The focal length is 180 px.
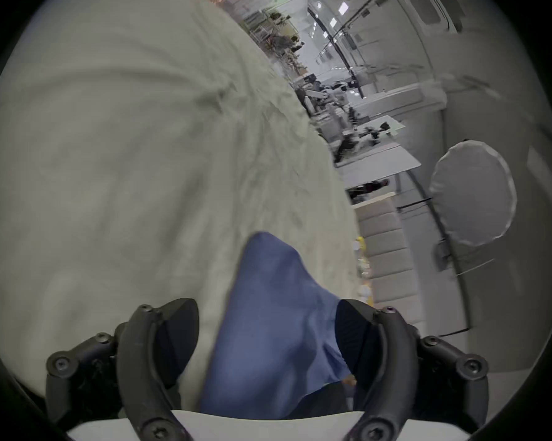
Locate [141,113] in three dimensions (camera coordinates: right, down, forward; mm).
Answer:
(-93, -75, 84)

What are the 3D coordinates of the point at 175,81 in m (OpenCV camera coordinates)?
(-0.095, -0.134, 0.115)

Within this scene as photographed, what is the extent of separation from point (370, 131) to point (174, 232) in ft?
10.38

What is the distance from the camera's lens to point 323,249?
1.161 ft

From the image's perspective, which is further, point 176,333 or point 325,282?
point 325,282

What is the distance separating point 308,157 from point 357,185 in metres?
2.69

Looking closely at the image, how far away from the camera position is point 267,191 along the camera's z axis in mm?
208

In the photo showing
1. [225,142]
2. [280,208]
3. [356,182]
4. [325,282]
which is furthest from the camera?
[356,182]

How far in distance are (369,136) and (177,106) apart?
10.011 ft

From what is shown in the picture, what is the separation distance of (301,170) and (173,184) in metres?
0.31

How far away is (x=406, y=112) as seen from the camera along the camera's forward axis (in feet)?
14.00

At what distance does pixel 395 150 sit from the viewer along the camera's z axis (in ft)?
9.39

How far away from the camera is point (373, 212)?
4.116 ft

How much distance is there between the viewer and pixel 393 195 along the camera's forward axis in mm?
1253

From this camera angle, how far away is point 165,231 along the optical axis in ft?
0.29

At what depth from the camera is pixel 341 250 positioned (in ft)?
1.73

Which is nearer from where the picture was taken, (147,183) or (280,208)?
(147,183)

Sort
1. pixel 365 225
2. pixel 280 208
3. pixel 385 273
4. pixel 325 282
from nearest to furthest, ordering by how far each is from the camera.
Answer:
pixel 280 208 < pixel 325 282 < pixel 385 273 < pixel 365 225

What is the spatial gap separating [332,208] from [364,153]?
12.086 feet

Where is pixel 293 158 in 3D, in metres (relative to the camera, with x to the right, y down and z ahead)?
(0.035, -0.125, 0.338)

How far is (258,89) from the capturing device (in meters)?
0.30

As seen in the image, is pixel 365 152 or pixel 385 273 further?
pixel 365 152

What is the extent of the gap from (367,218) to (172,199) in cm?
139.7
